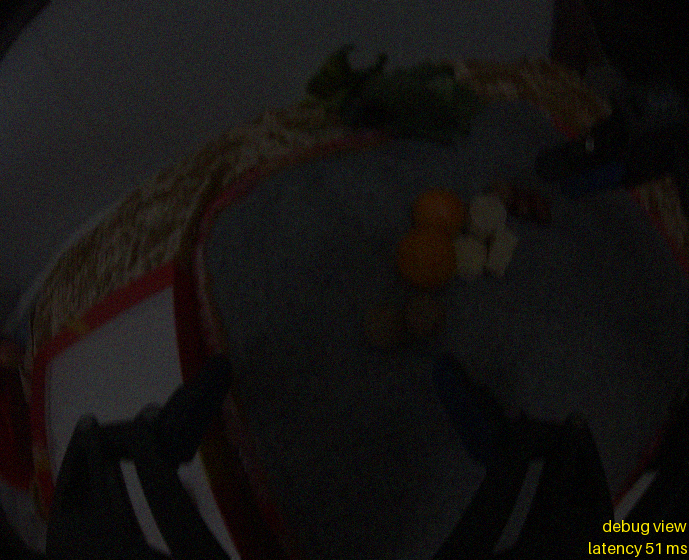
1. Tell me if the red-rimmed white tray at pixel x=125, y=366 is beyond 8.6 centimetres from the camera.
yes
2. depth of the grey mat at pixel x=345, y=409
~12.6 centimetres
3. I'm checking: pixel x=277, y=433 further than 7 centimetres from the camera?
yes
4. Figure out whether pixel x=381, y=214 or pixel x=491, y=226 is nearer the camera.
pixel x=491, y=226
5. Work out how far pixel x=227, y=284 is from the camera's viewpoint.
~16.2 centimetres
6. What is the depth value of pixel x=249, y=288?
~16.3 centimetres
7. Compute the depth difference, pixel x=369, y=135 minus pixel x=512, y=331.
~9.4 centimetres
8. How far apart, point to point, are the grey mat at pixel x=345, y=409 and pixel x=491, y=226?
~14.2 centimetres
